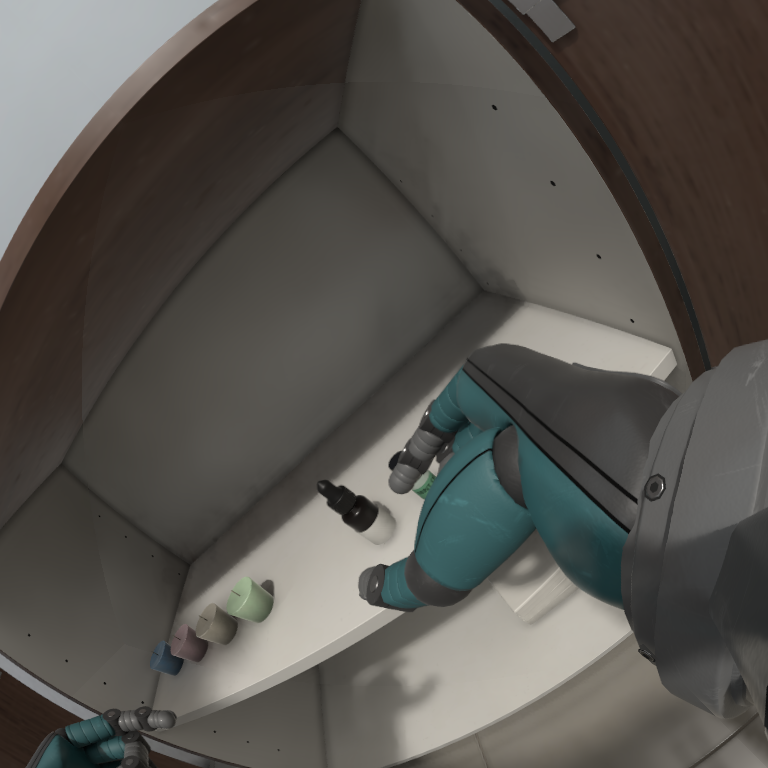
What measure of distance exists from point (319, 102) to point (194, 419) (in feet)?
1.605

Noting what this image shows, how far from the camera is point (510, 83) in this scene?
16.4 centimetres

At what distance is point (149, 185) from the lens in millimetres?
205

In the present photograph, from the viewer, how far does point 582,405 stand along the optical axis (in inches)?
2.66

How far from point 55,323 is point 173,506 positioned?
0.495m

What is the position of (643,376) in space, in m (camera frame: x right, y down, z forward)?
(0.056, -0.002, 0.071)

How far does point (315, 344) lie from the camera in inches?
22.15

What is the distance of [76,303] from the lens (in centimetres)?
23.4

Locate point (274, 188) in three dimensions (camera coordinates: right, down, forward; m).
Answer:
(-0.154, -0.275, 0.478)

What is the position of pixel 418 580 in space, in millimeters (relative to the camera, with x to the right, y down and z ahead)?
(10, 57, 101)

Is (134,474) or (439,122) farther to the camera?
(134,474)

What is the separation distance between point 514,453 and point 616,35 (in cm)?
17.7

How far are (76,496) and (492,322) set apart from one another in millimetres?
767

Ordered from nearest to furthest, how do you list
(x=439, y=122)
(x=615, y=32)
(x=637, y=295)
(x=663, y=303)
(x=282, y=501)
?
(x=615, y=32) < (x=663, y=303) < (x=637, y=295) < (x=439, y=122) < (x=282, y=501)

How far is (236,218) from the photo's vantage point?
0.481m

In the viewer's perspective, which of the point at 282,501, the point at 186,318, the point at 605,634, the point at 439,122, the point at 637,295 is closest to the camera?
the point at 637,295

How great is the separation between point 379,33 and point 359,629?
1.519ft

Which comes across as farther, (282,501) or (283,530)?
(282,501)

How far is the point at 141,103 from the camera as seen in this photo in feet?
0.412

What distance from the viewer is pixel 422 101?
25.2 centimetres

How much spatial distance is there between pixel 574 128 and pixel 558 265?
0.159 meters

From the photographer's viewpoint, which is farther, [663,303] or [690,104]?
[663,303]

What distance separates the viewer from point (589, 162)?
0.170m
